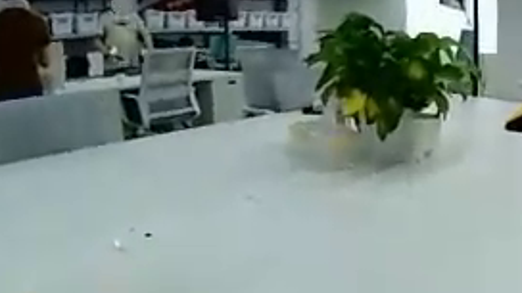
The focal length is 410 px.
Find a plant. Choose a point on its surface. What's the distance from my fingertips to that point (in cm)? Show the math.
Where the fingertips would meet: at (299, 287), depth ≈ 12.4 cm
Plant: at (382, 75), depth ≈ 83.0 cm
Ahead = object depth − fingertip depth = 83.0 − 12.4 = 70.6 cm
Right of the fingertips ≈ 16.0 cm
Down from the fingertips ≈ -16.8 cm
Distance = √(ahead² + right² + down²) = √(70.6² + 16.0² + (-16.8)²) = 74.3 cm
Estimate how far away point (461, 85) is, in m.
0.86
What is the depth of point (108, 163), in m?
0.89
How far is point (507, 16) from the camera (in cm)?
525.7
